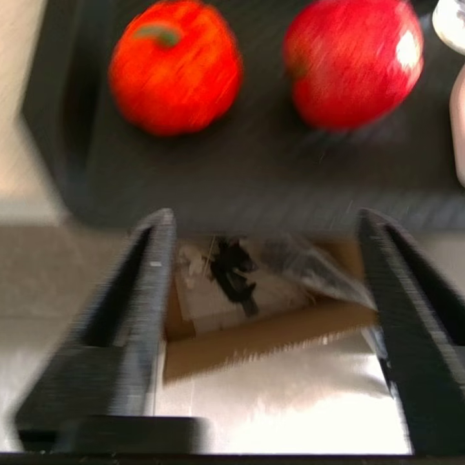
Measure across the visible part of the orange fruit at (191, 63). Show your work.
Actual span ~ 8.6 cm
Edge pixels: (108, 79), (240, 55)
Span in the image = sqrt((240 - 108)**2 + (79 - 55)**2) = 134 px
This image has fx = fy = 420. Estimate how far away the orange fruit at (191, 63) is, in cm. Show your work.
Distance = focal length * actual span / span in the image = 420 * 8.6 / 134 = 27.0 cm
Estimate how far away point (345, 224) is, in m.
0.268
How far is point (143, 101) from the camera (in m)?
0.261
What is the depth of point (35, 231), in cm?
119.0
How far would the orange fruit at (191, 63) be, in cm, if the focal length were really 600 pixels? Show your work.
Distance = focal length * actual span / span in the image = 600 * 8.6 / 134 = 38.5 cm
